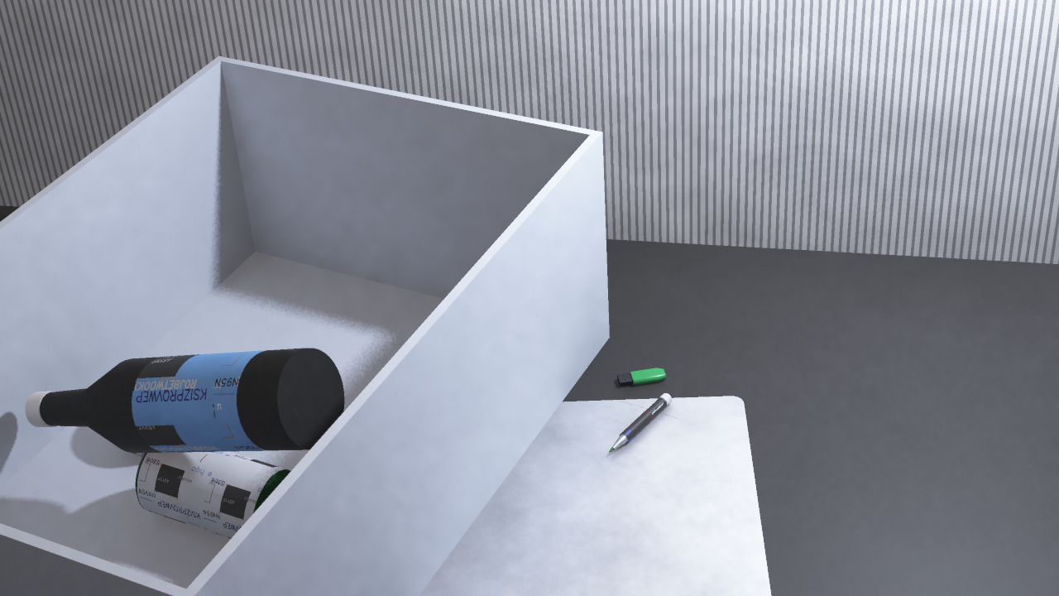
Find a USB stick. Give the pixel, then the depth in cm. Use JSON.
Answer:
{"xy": [641, 377], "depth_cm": 150.3}

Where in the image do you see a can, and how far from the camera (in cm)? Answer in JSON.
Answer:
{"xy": [206, 487], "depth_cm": 133.4}

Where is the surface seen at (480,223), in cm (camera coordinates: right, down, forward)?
(-4.5, -6.9, 155.0)

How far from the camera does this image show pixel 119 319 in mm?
1533

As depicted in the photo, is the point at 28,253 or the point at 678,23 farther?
the point at 678,23

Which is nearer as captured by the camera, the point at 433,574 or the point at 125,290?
the point at 433,574

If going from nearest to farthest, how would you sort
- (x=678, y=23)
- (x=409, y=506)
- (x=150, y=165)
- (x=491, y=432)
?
1. (x=409, y=506)
2. (x=491, y=432)
3. (x=150, y=165)
4. (x=678, y=23)

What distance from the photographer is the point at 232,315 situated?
1.623 m

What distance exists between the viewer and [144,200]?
5.011 feet

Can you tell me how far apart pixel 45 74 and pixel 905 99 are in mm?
906

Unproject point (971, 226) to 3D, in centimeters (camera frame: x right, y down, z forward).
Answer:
(45.1, -7.3, 171.4)

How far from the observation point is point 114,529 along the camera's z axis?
54.54 inches

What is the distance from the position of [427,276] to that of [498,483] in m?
0.288

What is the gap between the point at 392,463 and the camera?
121.6 cm

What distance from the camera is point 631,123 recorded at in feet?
5.630

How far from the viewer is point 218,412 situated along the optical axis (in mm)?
1252

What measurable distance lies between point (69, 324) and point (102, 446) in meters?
0.111

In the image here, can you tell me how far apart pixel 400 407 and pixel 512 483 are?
22.9 cm

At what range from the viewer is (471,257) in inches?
62.13
